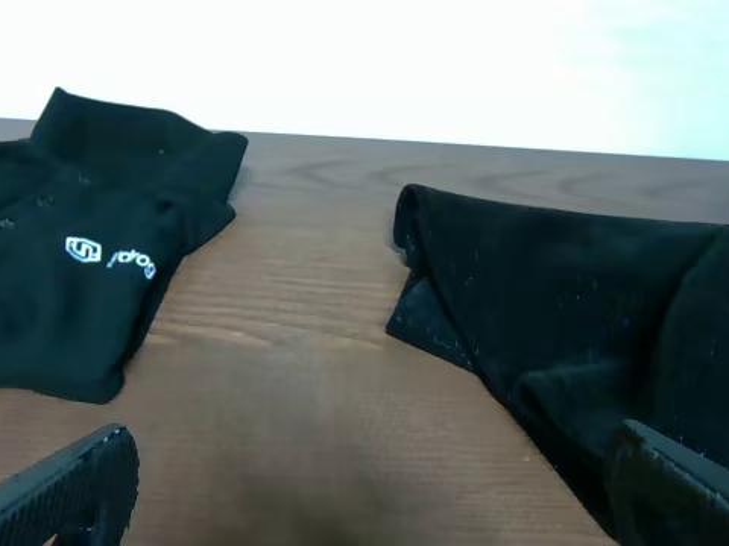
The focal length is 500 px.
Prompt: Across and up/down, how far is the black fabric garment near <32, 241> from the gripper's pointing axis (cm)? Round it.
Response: It's 22 cm left and 5 cm down.

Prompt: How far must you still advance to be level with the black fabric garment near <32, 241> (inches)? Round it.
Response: 9 in along the approach axis.

